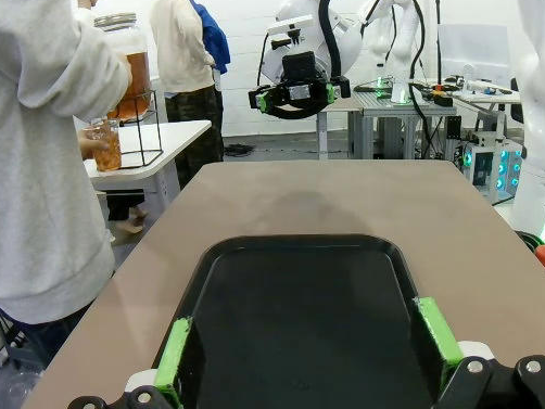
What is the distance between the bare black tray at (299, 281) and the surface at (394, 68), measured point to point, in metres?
Approx. 2.298m
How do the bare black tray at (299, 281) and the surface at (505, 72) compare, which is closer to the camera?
The bare black tray at (299, 281)
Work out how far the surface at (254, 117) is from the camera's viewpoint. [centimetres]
Approx. 411.4cm
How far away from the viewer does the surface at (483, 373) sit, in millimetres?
Approx. 93mm
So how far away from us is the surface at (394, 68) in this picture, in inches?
Approx. 94.7in
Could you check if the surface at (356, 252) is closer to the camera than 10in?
No
